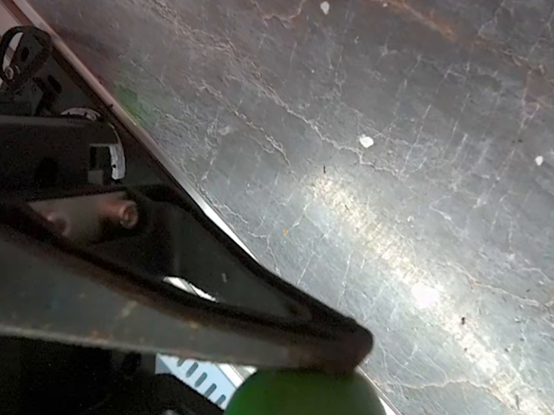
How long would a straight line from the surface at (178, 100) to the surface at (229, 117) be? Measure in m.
Straight-line distance, the surface at (178, 100) to the surface at (229, 117): 0.043 metres.
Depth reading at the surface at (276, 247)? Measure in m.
The picture puts the surface at (276, 247) at a depth of 0.396 metres.
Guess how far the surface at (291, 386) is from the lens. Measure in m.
From the viewpoint of this photo, the surface at (291, 386) is 0.098 metres away.
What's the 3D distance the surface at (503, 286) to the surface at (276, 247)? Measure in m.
Straight-line distance, the surface at (503, 286) to the surface at (276, 247): 0.154 metres.
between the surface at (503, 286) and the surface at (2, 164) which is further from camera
Ranking the surface at (503, 286) and the surface at (2, 164) by depth, the farther comes out as the surface at (503, 286).
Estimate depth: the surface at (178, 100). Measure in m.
From the lens, the surface at (178, 100) is about 0.415 metres away.
